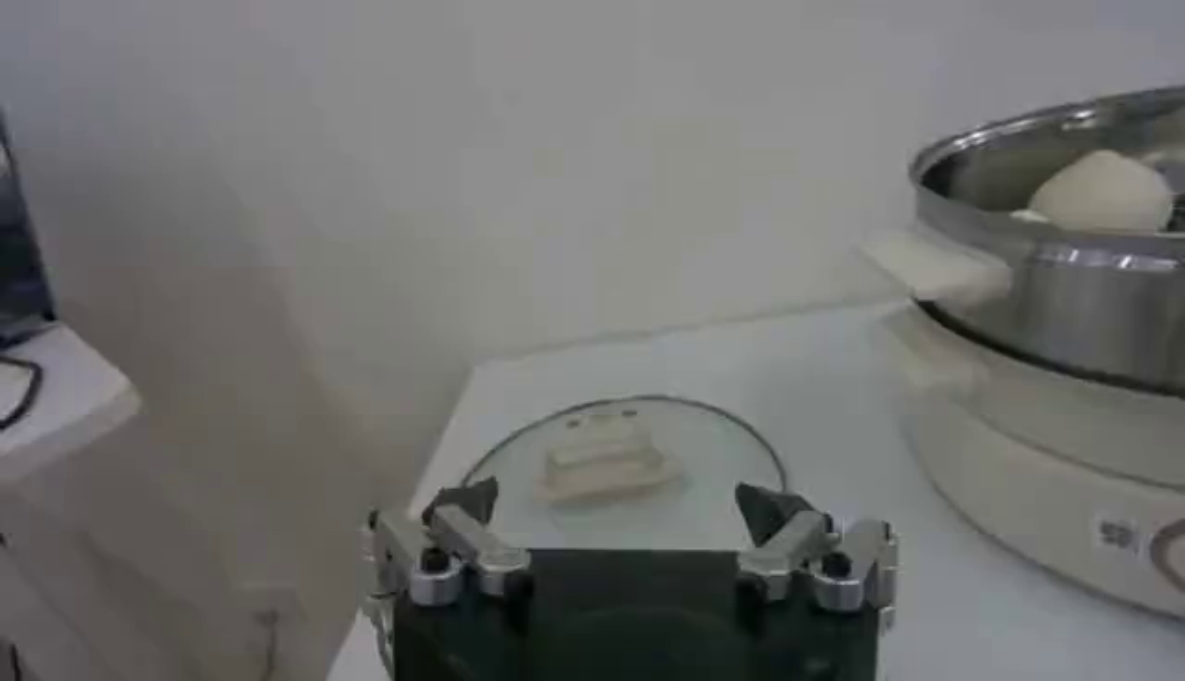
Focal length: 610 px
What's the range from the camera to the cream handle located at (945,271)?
31.2 cm
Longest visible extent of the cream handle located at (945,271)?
7.6 cm
